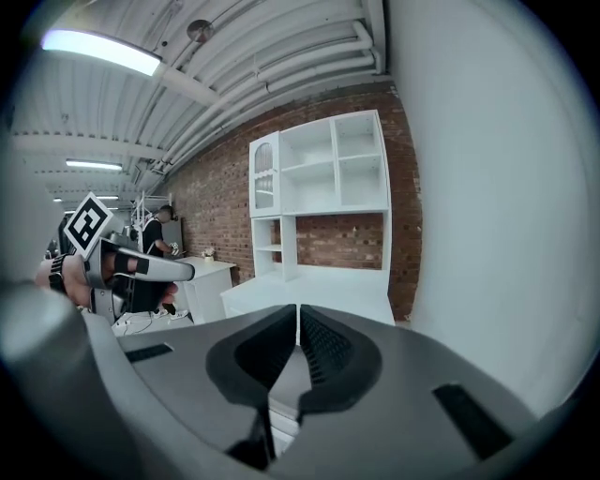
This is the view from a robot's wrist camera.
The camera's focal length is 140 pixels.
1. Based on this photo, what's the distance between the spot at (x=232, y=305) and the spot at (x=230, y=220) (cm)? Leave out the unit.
115.0
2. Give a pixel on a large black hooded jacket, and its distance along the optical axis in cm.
large black hooded jacket not visible
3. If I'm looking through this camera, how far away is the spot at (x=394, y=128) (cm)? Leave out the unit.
86.8
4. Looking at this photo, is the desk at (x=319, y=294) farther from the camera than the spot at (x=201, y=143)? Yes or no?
no
